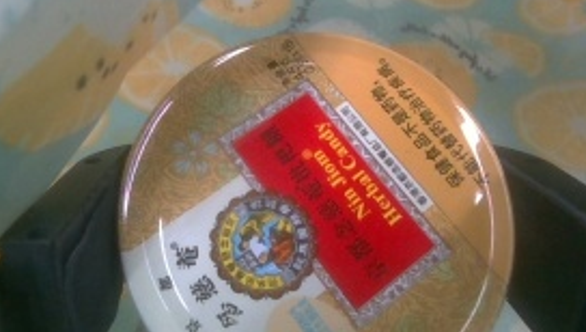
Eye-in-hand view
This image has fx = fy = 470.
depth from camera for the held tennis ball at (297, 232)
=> held tennis ball not found
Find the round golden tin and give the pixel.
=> (311, 218)
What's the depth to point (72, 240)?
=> roughly 6.2 centimetres
